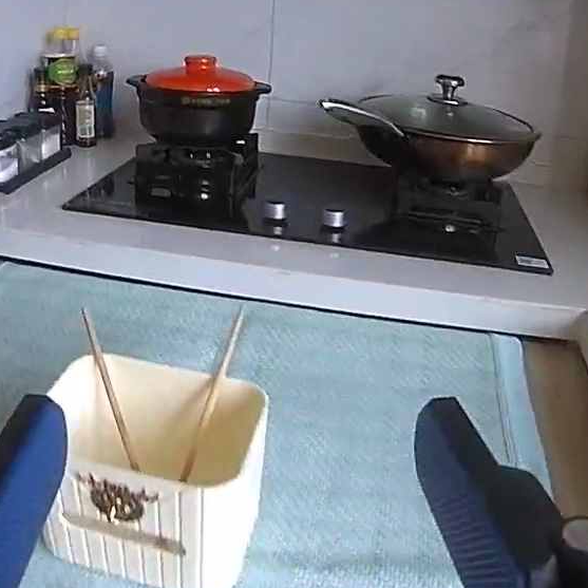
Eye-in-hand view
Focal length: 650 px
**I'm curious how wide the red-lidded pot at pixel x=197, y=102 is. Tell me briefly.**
Something like 22.5 centimetres.

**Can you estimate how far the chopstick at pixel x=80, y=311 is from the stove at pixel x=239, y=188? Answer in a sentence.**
I get 40.4 centimetres.

